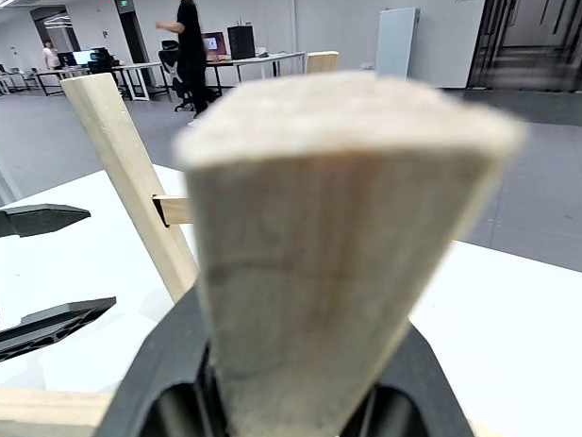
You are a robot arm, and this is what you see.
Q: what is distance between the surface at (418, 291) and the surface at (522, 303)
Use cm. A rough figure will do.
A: approx. 31 centimeters
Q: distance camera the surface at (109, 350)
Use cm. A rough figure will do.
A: approx. 26 centimeters
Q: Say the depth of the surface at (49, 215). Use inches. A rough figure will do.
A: approx. 9 inches
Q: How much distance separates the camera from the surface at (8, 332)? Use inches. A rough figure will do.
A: approx. 7 inches
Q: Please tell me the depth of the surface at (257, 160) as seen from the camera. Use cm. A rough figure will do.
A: approx. 4 centimeters
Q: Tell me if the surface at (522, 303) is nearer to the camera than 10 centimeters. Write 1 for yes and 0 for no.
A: 0
